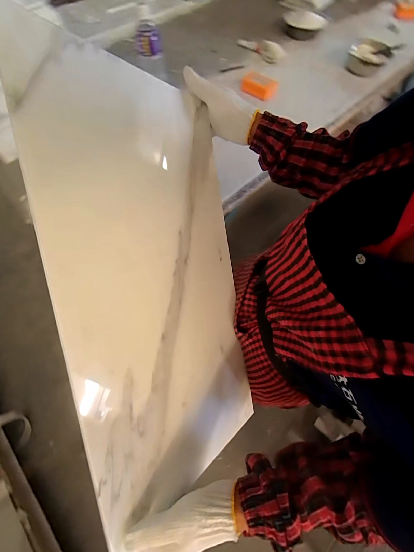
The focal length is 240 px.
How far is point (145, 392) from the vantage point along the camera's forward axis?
0.307m

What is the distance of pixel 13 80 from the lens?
0.225 m

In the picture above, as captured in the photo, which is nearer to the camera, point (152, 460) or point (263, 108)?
point (152, 460)

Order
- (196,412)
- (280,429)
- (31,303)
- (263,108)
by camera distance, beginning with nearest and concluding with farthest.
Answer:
(196,412) → (263,108) → (280,429) → (31,303)

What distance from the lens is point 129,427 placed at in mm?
291

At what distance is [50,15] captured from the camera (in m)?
0.520

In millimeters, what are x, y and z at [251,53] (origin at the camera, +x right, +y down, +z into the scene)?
(158, -795, 848)

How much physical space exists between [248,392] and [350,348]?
341mm

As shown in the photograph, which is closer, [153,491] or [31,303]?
[153,491]

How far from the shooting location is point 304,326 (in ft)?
0.782

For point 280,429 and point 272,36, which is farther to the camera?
point 280,429

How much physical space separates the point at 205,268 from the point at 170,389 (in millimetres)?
200

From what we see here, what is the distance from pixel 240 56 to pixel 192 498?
118.6 centimetres

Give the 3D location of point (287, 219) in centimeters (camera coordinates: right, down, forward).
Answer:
(43.6, -30.9, 129.1)

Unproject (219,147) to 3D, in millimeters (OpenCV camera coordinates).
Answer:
(34, -341, 628)

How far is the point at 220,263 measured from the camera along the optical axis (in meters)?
0.441

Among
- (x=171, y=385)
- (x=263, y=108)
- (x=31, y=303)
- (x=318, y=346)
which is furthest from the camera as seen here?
(x=31, y=303)

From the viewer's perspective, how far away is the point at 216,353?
415mm

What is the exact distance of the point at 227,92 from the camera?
374 mm

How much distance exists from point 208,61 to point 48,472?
168.7 cm

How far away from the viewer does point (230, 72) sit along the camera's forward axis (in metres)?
0.791

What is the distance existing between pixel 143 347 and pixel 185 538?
21.0 centimetres

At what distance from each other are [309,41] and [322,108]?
39.6 centimetres
